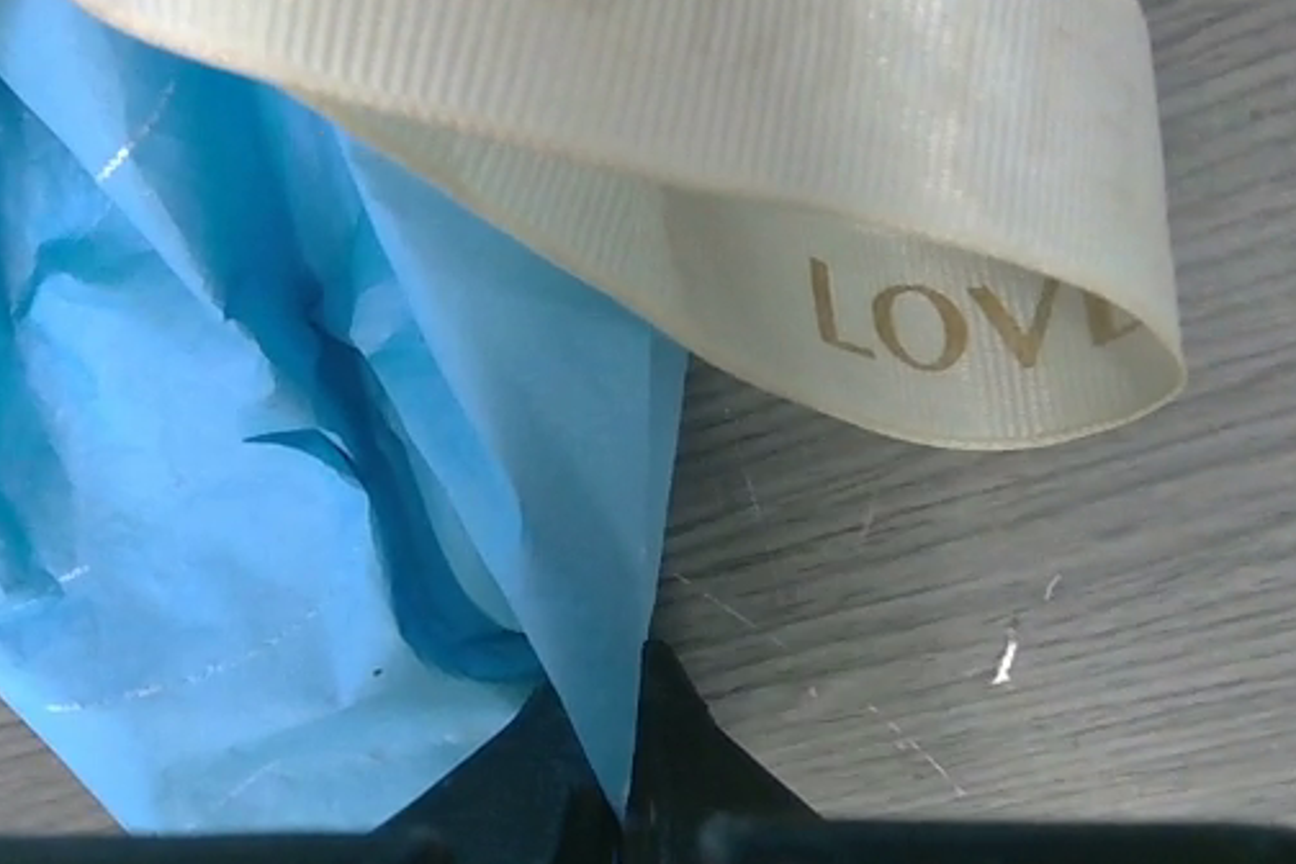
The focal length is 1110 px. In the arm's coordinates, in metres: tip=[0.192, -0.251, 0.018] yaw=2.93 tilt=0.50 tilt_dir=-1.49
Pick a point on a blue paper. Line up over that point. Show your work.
Blue paper: at (273, 430)
Going straight down, the gripper lands at: (619, 643)
Error right in the picture ≈ -0.040 m
Error up in the picture ≈ 0.033 m
Picture right, in the arm's axes = (cos(yaw), sin(yaw)) = (cos(2.93), sin(2.93)) = (-0.978, 0.210)
Picture up, in the arm's axes = (-sin(yaw), cos(yaw)) = (-0.210, -0.978)
Move = error right × picture right + error up × picture up = -0.040 × (-0.978, 0.210) + 0.033 × (-0.210, -0.978) = (0.032, -0.041) m
Goal = tip + move = (0.192, -0.251) + (0.032, -0.041) = (0.224, -0.292) m
Distance to move = √(0.032² + (-0.041)²) = 0.052 m
Lined up already (within 0.02 m)? 0.052 ≥ 0.02, so no
